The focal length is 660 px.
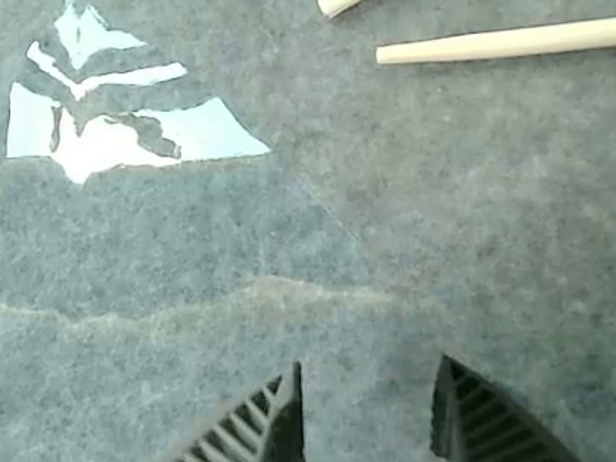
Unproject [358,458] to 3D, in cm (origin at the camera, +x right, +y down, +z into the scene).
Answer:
(1.1, 5.0, 14.3)

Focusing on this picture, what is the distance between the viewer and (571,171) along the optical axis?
5.56 inches

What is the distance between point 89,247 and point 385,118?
0.086m

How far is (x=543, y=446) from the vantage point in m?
0.095

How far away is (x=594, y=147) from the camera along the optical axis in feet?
0.462

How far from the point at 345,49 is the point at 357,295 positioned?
62 mm

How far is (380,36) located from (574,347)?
88mm

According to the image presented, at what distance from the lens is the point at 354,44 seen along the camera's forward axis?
0.169 m

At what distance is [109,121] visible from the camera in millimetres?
192

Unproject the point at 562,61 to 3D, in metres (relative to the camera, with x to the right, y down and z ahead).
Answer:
(0.057, -0.038, 0.148)

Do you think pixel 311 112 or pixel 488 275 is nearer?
pixel 488 275

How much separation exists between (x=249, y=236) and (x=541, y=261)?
7.0cm

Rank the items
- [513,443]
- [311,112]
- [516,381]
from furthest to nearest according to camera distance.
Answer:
[311,112] > [516,381] > [513,443]

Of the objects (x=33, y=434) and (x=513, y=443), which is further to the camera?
(x=33, y=434)

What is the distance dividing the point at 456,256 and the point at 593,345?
3.4 cm

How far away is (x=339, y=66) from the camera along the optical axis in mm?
169

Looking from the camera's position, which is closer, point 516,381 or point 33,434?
point 516,381

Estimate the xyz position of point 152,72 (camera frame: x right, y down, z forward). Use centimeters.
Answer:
(-4.2, -4.3, 19.0)

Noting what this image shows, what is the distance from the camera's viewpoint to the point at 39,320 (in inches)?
7.26

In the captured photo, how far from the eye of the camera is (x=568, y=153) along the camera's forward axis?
14.3cm

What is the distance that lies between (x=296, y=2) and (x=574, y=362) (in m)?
0.113

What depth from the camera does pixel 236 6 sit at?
185 mm

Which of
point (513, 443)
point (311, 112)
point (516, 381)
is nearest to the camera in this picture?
point (513, 443)
